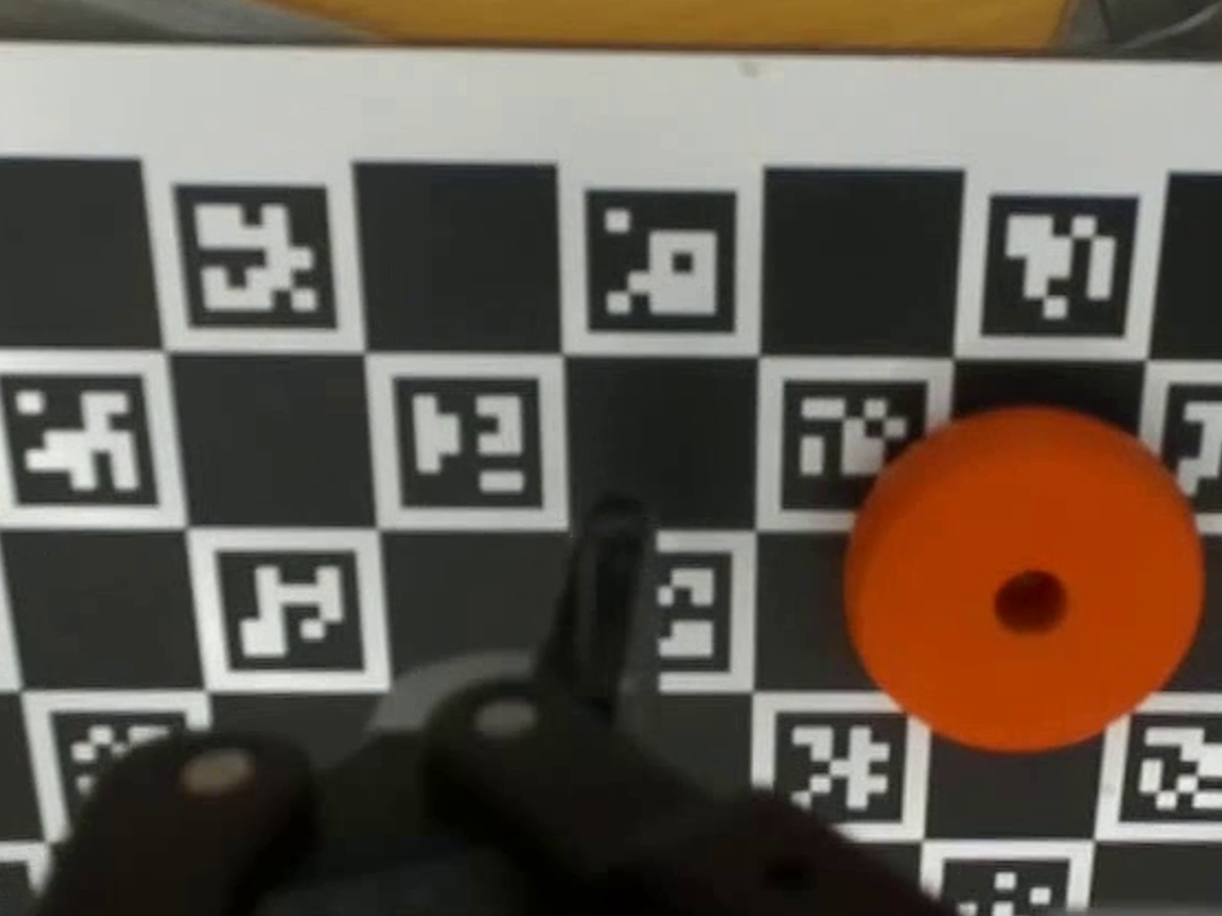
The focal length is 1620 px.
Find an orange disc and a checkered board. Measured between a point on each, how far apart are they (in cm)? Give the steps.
Orange disc: at (1022, 571), depth ≈ 16.3 cm
Checkered board: at (16, 399), depth ≈ 16.5 cm
Difference in the image plane ≈ 10.4 cm
Depth difference = 16.5 - 16.3 = 0.2 cm
Total distance = √(difference in the image plane² + depth difference²) = √(10.4² + 0.2²) = 10.4 cm
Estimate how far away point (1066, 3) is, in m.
0.171
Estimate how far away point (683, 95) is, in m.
0.156
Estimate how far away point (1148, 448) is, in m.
0.166
